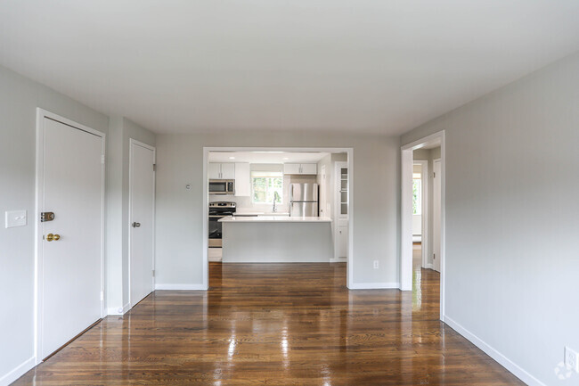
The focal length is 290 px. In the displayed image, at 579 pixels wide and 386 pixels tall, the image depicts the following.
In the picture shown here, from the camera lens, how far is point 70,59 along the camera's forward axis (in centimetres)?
188

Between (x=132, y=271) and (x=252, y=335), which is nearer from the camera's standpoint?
(x=252, y=335)

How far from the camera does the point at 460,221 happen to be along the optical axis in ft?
9.41

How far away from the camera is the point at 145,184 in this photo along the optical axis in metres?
3.79

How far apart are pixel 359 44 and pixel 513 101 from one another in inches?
57.7

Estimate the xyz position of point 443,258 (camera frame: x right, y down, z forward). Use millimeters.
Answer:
(1668, 715, 3100)

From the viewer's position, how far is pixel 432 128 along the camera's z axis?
3365 millimetres

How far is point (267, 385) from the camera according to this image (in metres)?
2.04

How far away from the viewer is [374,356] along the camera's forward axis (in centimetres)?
242

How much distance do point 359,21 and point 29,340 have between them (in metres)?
3.20

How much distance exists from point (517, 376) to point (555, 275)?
89 cm

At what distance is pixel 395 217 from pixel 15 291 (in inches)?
165

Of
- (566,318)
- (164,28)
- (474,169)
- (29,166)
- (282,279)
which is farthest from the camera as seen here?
(282,279)

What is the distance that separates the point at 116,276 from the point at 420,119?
3923mm

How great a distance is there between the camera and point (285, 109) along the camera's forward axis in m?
2.99

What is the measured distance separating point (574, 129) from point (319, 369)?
2.40 meters

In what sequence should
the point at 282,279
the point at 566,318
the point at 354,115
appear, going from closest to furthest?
the point at 566,318 < the point at 354,115 < the point at 282,279

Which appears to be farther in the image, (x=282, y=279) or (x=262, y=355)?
(x=282, y=279)

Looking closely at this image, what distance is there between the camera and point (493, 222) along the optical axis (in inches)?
96.3

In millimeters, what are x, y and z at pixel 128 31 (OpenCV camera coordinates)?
(-876, -879, 1557)

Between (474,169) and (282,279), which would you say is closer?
(474,169)

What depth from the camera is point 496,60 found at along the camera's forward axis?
1.88 metres

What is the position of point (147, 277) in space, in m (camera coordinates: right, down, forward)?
(-1.92, 1.15, 3.87)
